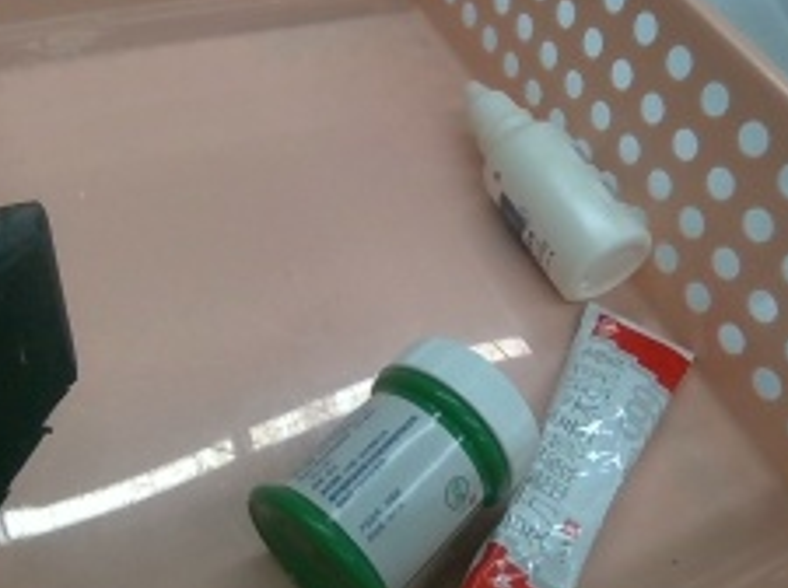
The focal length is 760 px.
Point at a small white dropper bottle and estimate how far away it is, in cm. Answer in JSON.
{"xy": [558, 197], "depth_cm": 22.1}
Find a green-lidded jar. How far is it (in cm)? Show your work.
Position in the image: (401, 477)
Endpoints: (296, 583), (504, 375)
Size in pixels = sqrt((504 - 296)^2 + (583 - 375)^2) = 294 px
Physical size: about 6.5 cm
Depth = focal length * physical size / size in pixels = 760 * 6.5 / 294 = 16.8 cm
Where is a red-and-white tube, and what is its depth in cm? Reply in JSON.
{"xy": [558, 502], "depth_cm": 17.8}
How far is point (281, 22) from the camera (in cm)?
28.9
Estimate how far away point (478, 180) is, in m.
0.26
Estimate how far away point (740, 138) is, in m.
0.19
